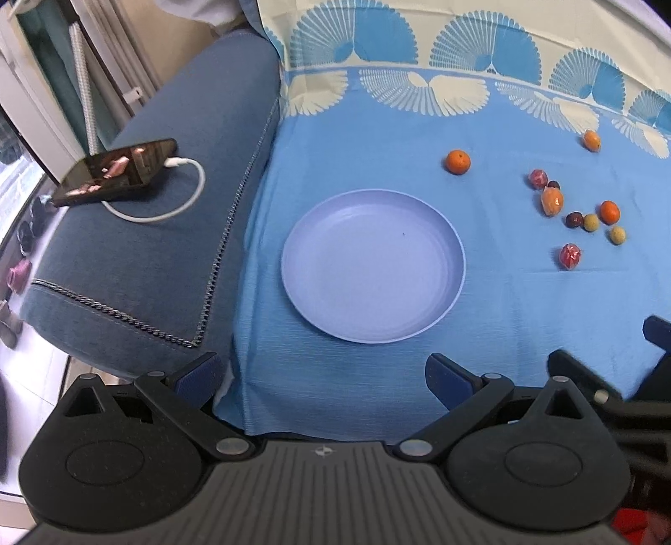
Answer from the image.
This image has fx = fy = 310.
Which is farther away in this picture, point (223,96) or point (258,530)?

Point (223,96)

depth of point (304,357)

About 311mm

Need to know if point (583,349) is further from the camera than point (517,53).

No

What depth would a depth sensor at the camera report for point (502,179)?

About 404mm

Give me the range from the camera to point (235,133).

About 385mm

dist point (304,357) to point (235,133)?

About 309mm

